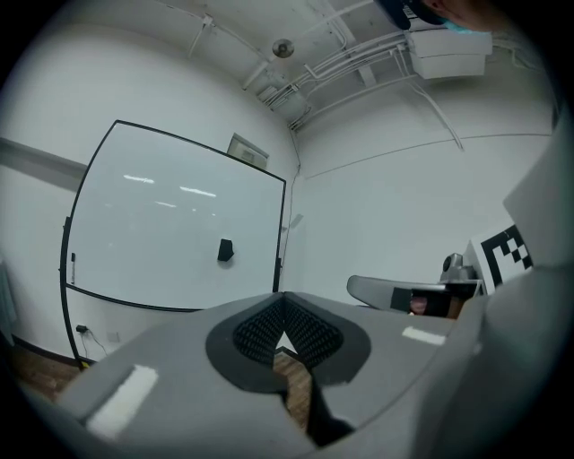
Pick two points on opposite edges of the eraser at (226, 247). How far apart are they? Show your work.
Real size ≈ 12.1 cm
Edges: (224, 262), (228, 239)
Size in pixels = sqrt((228 - 224)^2 + (262 - 239)^2) = 23 px
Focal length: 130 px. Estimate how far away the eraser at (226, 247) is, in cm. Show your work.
Depth = focal length * real size / size in pixels = 130 * 12.1 / 23 = 68.4 cm
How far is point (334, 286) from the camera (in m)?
1.135
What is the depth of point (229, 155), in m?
0.721
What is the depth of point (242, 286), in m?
0.704
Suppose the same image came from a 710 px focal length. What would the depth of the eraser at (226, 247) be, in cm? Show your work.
Depth = focal length * real size / size in pixels = 710 * 12.1 / 23 = 373.5 cm
